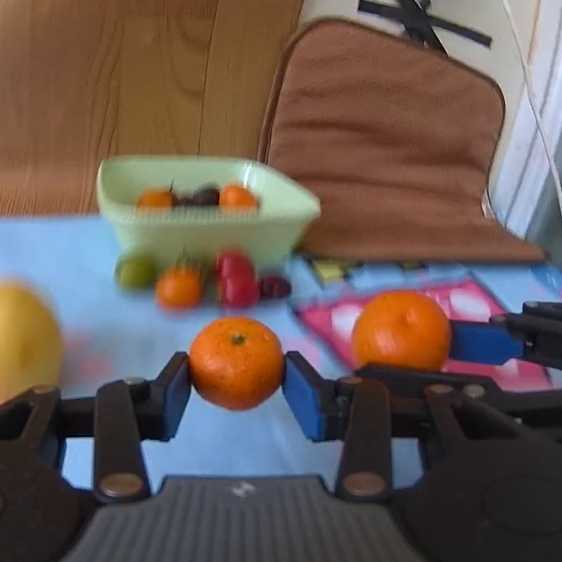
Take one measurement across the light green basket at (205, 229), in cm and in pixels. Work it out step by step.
Real size ≈ 16.3 cm
Edge pixels: (99, 209), (317, 216)
Size in the image = √((317 - 99)² + (216 - 209)²) = 218 px
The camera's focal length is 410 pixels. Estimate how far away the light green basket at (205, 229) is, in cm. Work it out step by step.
Distance = focal length · real size / size in the image = 410 · 16.3 / 218 = 30.7 cm
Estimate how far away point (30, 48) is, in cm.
31.3
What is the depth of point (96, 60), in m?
0.344
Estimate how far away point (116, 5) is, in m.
0.312
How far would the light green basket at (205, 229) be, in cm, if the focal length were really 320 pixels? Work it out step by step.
Distance = focal length · real size / size in the image = 320 · 16.3 / 218 = 23.9 cm
